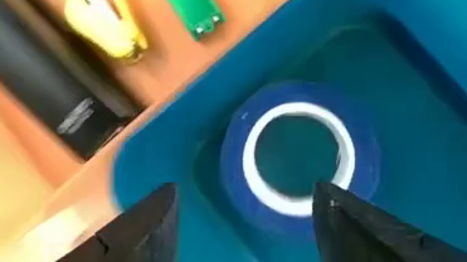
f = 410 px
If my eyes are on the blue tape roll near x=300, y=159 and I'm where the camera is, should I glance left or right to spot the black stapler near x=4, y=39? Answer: Left
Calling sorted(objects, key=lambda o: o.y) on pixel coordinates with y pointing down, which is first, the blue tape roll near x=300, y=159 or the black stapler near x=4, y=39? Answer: The black stapler
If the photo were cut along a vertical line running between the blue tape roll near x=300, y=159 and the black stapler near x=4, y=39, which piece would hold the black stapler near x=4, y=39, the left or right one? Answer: Left
